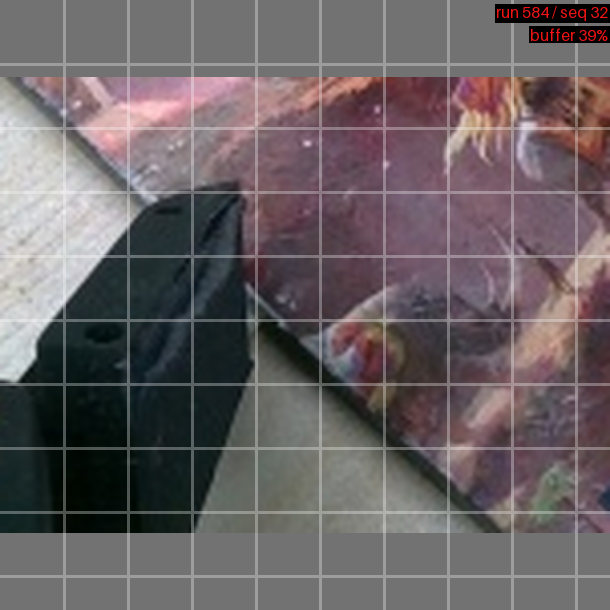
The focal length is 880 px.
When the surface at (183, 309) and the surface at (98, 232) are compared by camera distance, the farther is the surface at (98, 232).
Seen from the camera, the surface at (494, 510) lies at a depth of 4.0 inches.
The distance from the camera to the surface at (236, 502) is 4.2 inches.
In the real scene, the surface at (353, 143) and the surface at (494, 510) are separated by 2.0 inches, point to point.
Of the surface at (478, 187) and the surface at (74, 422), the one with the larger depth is the surface at (478, 187).
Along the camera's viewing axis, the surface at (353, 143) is 4.6 inches out.
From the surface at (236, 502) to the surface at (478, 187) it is 1.9 inches.
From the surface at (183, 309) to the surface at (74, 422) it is 0.6 inches.
